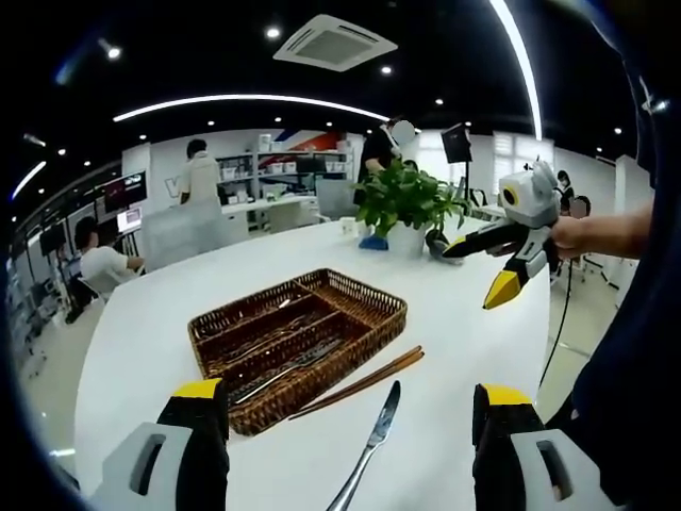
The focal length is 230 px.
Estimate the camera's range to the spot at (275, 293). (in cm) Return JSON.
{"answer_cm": 46.0}
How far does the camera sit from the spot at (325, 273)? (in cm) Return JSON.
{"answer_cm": 53.0}
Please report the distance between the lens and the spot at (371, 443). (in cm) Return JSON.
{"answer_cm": 20.4}
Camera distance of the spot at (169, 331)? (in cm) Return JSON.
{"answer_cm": 34.9}
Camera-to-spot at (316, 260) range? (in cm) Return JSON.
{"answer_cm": 72.1}
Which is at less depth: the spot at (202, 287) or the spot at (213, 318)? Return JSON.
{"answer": "spot at (213, 318)"}
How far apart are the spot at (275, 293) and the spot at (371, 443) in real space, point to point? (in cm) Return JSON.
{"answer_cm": 35.2}
